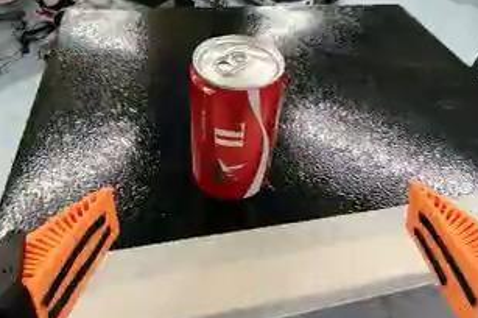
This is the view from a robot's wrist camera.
The red can: how long? Answer: 0.109 m.
Planning a pinch grasp on the red can: how wide is it? Answer: 0.054 m.
Can you tell how far the red can is from the camera? Answer: 0.214 m.
